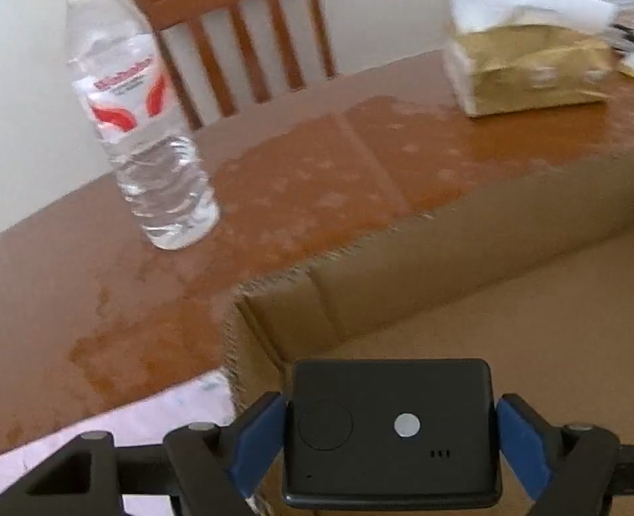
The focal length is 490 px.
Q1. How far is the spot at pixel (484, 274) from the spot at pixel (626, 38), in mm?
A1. 396 mm

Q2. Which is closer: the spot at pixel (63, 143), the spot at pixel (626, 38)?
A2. The spot at pixel (626, 38)

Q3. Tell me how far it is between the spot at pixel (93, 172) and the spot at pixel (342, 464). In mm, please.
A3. 1154 mm

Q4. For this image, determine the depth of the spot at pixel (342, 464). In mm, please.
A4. 131 mm

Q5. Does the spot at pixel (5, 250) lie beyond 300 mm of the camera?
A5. Yes

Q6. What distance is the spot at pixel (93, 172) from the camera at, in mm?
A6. 1106 mm

